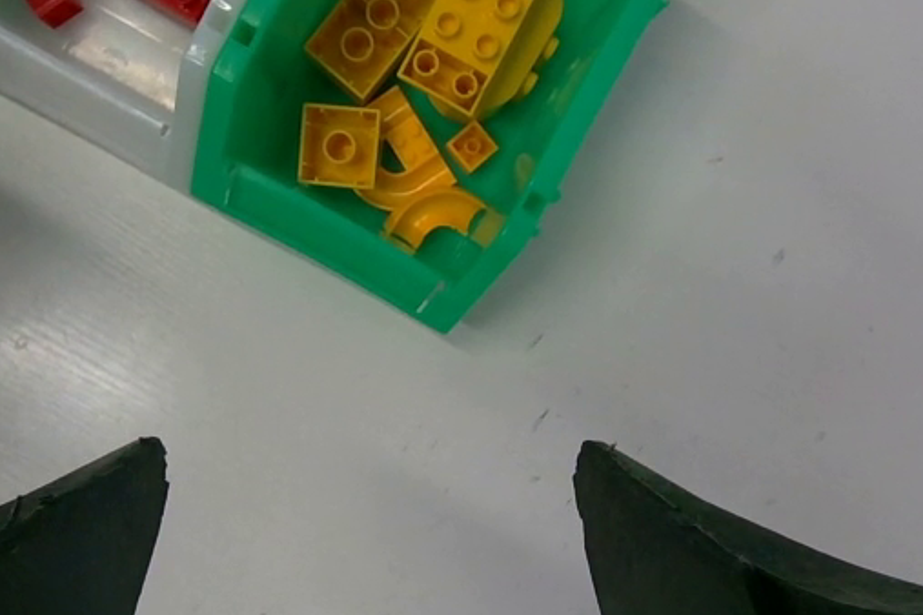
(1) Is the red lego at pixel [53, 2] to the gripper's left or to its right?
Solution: left
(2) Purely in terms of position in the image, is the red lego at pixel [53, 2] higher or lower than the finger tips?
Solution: higher
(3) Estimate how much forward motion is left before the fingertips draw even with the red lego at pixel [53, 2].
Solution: ~21.8 cm
